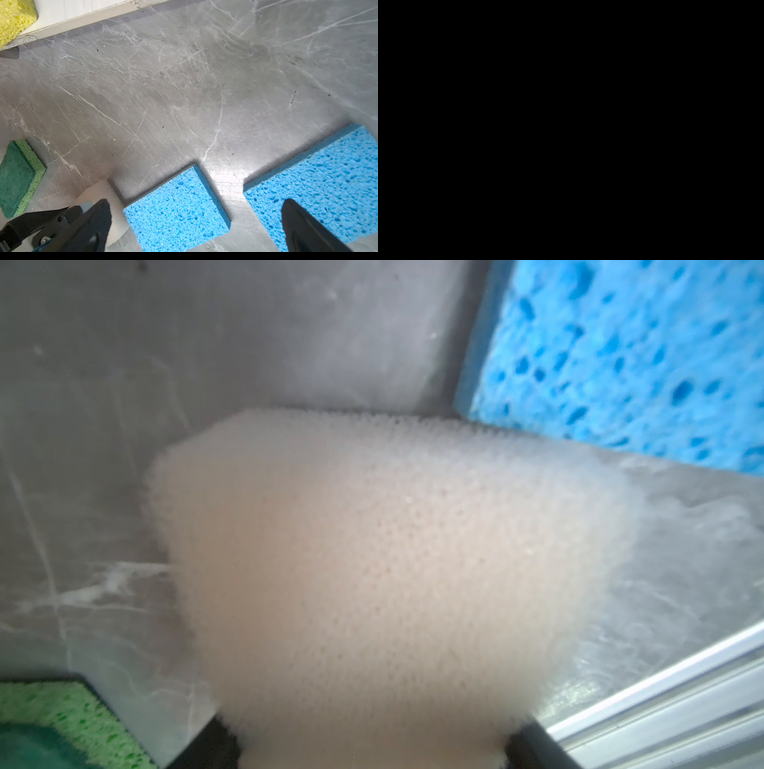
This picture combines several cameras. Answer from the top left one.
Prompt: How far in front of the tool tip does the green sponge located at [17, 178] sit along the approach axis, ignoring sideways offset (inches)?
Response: About 5.7 in.

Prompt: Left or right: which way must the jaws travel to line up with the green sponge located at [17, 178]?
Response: Left.

